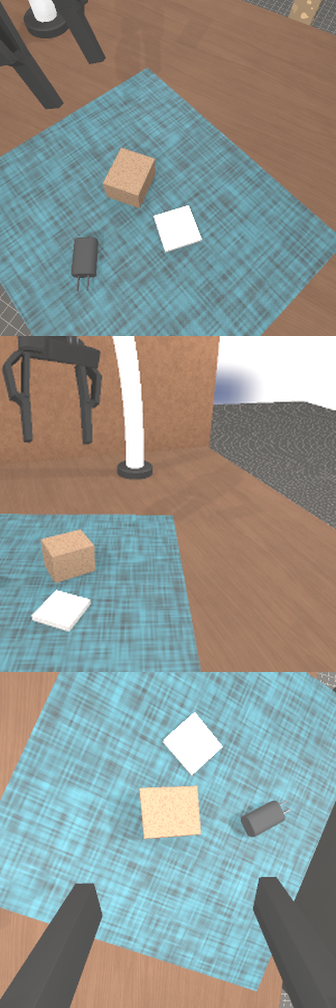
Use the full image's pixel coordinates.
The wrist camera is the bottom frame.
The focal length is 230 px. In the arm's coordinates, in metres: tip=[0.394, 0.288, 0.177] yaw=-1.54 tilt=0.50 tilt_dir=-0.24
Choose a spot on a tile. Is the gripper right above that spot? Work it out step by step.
Tile: pixel (193, 744)
Where the gripper would land: (156, 863)
Gap right in the image ≈ 0.051 m
Gap up in the image ≈ 0.151 m
Image right, in the arm's axes = (cos(yaw), sin(yaw)) = (cos(-1.54), sin(-1.54)) = (0.031, -1.000)
Image up, in the arm's axes = (-sin(yaw), cos(yaw)) = (1.000, 0.031)
Move = gap right * image right + gap up * image up = 0.051 * (0.031, -1.000) + 0.151 * (1.000, 0.031) = (0.153, -0.046) m
Goal = tip + move = (0.394, 0.288) + (0.153, -0.046) = (0.547, 0.242) m
Distance to move = sqrt(0.153^2 + (-0.046)^2) = 0.160 m
Lined up (within 0.02 m)? 0.160 >= 0.02, so no
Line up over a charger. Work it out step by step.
Charger: pixel (263, 818)
Where the gripper would land: (156, 863)
Gap right in the image ≈ 0.137 m
Gap up in the image ≈ 0.055 m
Image right, in the arm's axes = (cos(yaw), sin(yaw)) = (cos(-1.54), sin(-1.54)) = (0.031, -1.000)
Image up, in the arm's axes = (-sin(yaw), cos(yaw)) = (1.000, 0.031)
Move = gap right * image right + gap up * image up = 0.137 * (0.031, -1.000) + 0.055 * (1.000, 0.031) = (0.059, -0.135) m
Goal = tip + move = (0.394, 0.288) + (0.059, -0.135) = (0.453, 0.153) m
Distance to move = sqrt(0.059^2 + (-0.135)^2) = 0.147 m
Lined up to begin with (within 0.02 m)? 0.147 >= 0.02, so no
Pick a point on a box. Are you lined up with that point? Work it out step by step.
Box: pixel (169, 811)
Where the gripper would land: (156, 863)
Gap right in the image ≈ 0.013 m
Gap up in the image ≈ 0.061 m
Image right, in the arm's axes = (cos(yaw), sin(yaw)) = (cos(-1.54), sin(-1.54)) = (0.031, -1.000)
Image up, in the arm's axes = (-sin(yaw), cos(yaw)) = (1.000, 0.031)
Move = gap right * image right + gap up * image up = 0.013 * (0.031, -1.000) + 0.061 * (1.000, 0.031) = (0.061, -0.011) m
Goal = tip + move = (0.394, 0.288) + (0.061, -0.011) = (0.455, 0.277) m
Distance to move = sqrt(0.061^2 + (-0.011)^2) = 0.062 m
Lined up (within 0.02 m)? 0.062 >= 0.02, so no
